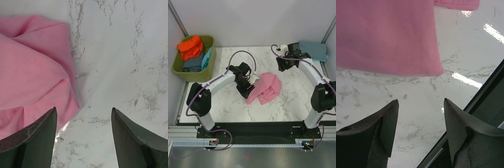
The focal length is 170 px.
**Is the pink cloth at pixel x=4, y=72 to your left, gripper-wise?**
Yes.

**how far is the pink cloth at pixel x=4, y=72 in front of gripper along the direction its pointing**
9.3 cm.

